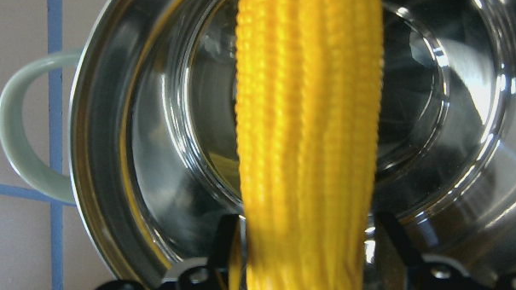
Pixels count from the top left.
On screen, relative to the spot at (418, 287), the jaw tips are higher.
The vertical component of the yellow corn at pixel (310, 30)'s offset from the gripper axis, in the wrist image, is 0.081 metres up.
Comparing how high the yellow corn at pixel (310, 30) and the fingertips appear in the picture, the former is higher.
